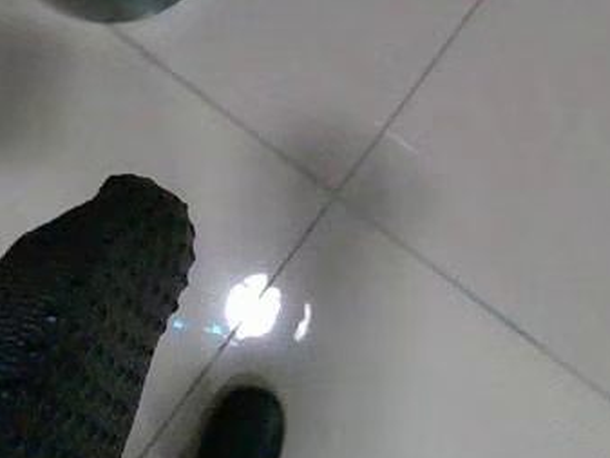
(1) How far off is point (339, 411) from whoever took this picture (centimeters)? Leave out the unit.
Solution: 65.2
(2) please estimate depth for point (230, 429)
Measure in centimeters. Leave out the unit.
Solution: 61.9
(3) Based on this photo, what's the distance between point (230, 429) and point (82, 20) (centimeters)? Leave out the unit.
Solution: 37.3
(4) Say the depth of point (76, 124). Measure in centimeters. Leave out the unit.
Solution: 66.1
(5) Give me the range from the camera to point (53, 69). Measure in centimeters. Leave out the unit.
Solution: 66.1
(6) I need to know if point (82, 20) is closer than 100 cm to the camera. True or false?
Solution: true
